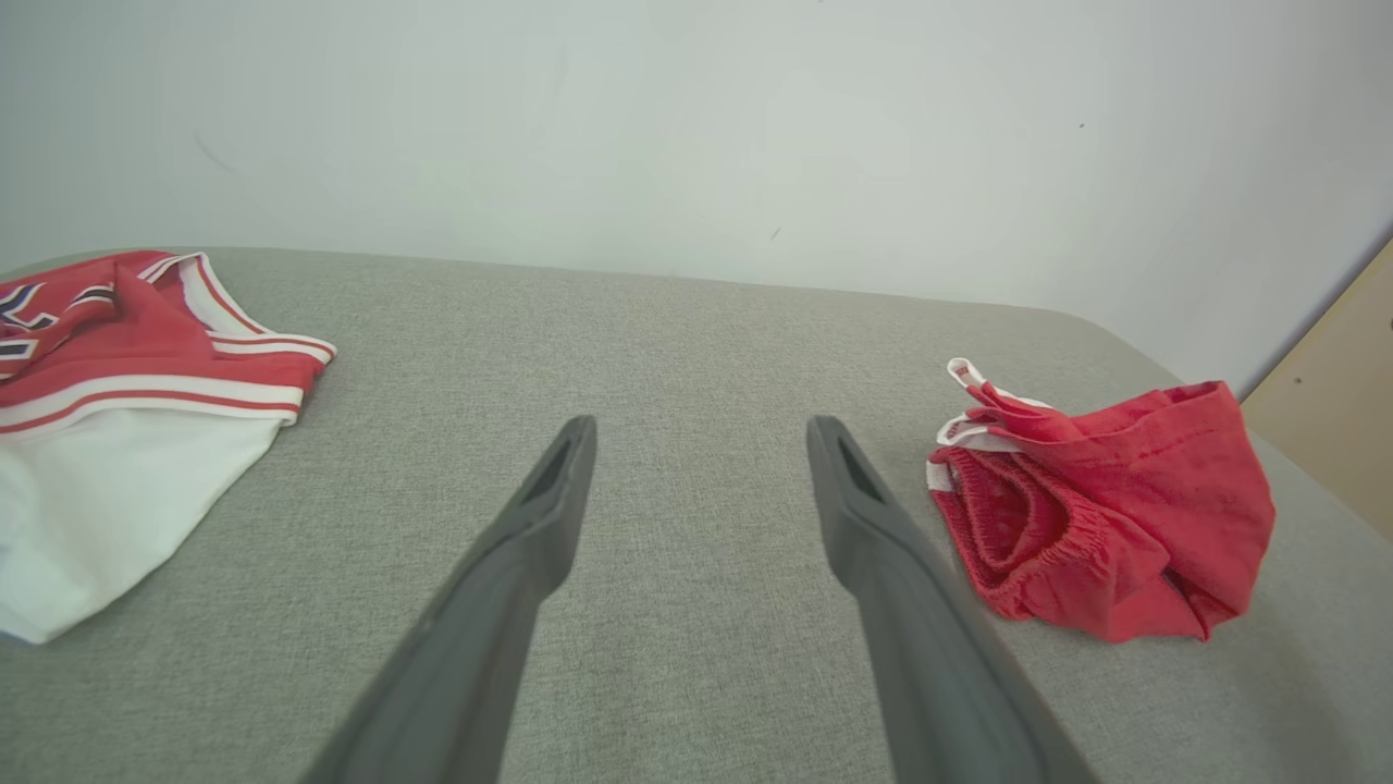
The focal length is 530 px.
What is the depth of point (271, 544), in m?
0.195
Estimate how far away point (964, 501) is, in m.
0.279
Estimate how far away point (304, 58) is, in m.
0.436
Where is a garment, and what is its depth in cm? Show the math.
Pixel: (1110, 513)
Edges: (1089, 631), (1109, 408)
Size in pixels = √((1109 − 1089)² + (631 − 408)²) = 224 px
True size ≈ 10.0 cm
Distance = focal length × true size ÷ size in pixels = 530 × 10.0 ÷ 224 = 23.7 cm
